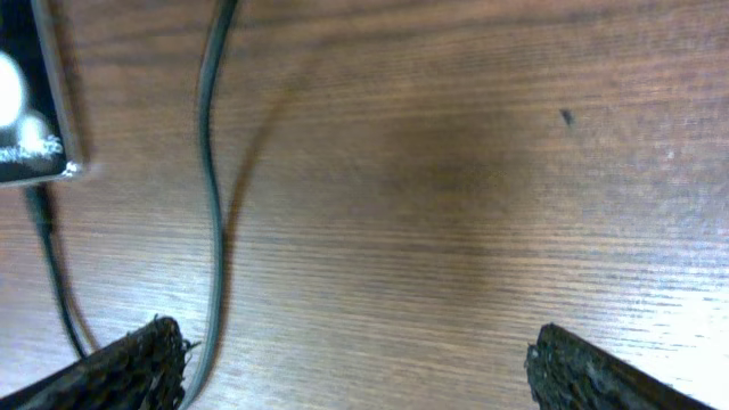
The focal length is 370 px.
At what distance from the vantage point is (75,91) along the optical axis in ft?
0.539

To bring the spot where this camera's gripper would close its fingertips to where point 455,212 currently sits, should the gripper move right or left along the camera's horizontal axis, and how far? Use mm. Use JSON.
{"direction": "right", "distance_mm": 31}

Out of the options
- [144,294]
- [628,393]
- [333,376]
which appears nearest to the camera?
[628,393]

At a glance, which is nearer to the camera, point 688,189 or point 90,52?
point 688,189

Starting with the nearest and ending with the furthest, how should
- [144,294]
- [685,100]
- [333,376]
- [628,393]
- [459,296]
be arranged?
[628,393], [685,100], [459,296], [333,376], [144,294]

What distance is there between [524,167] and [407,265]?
4.9 centimetres

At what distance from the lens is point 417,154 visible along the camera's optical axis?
12.1 centimetres

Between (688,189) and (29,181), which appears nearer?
(688,189)

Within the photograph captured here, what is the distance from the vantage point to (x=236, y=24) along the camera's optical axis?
13.4cm

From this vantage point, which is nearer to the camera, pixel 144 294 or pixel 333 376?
pixel 333 376

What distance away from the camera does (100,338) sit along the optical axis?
186 millimetres

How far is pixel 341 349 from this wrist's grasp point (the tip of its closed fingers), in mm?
52

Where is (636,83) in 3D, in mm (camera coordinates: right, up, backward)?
(74, 32, -99)

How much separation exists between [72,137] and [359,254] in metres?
0.143

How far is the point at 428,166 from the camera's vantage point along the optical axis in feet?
0.394

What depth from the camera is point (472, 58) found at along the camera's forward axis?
11.1 centimetres

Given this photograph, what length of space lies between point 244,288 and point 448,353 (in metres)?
0.084

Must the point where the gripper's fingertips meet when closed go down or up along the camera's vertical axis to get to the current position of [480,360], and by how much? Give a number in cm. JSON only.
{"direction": "down", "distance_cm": 1.8}

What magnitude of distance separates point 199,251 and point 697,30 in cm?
17.8

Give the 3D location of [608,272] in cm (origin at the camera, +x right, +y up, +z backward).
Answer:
(7.3, -2.0, -10.8)

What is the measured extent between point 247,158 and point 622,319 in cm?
13.6

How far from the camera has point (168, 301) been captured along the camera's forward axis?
16.7 cm

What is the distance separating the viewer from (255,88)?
13.5 cm

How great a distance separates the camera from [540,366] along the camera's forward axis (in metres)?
0.092

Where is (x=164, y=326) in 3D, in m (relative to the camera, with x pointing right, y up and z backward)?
(-0.047, -0.029, -0.087)

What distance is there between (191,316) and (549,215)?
14.9 centimetres

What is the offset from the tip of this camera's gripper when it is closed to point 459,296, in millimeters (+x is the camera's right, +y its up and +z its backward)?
(33, 4, -29)
